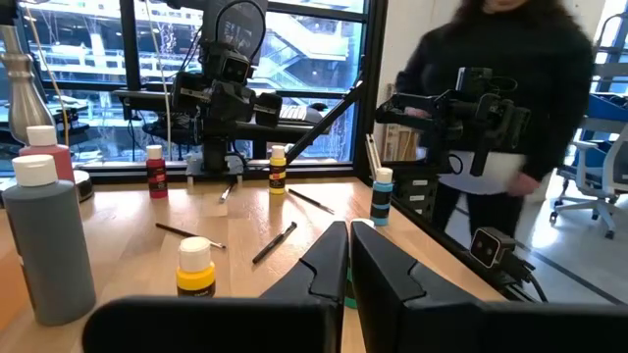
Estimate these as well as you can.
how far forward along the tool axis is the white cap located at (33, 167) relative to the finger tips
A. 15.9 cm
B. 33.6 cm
A. 15.9 cm
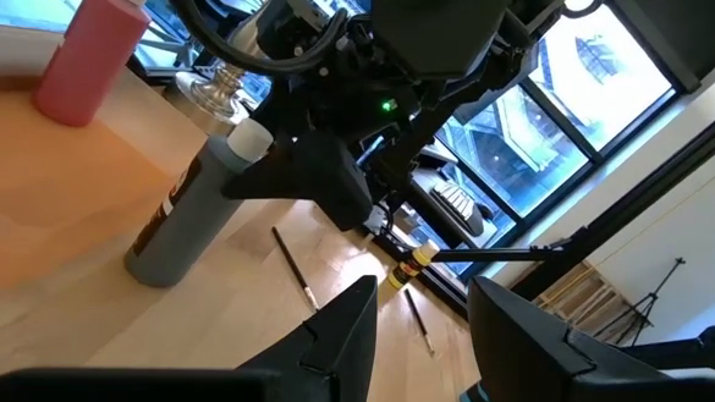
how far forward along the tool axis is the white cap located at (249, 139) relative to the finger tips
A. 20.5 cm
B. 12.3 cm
A. 20.5 cm
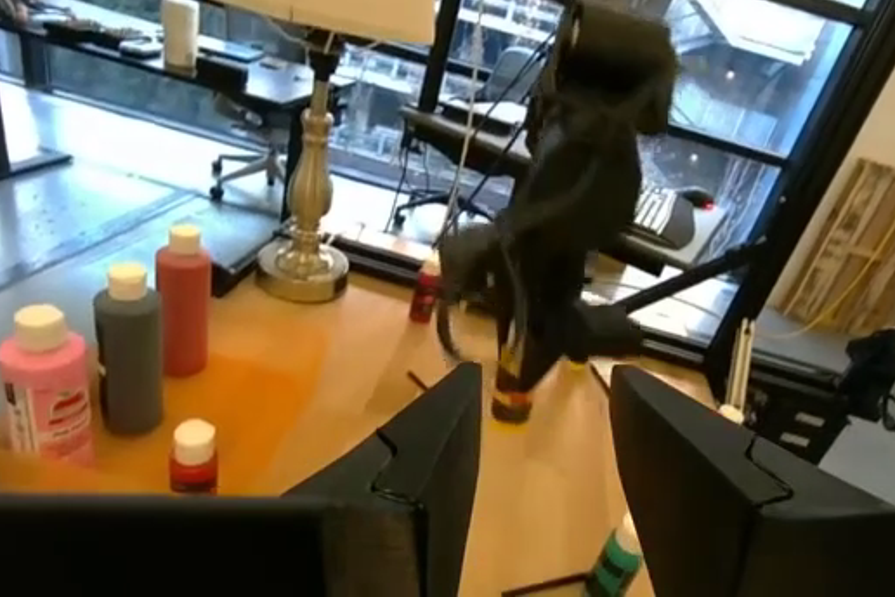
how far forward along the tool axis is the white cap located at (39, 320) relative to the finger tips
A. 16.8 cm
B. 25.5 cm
B. 25.5 cm
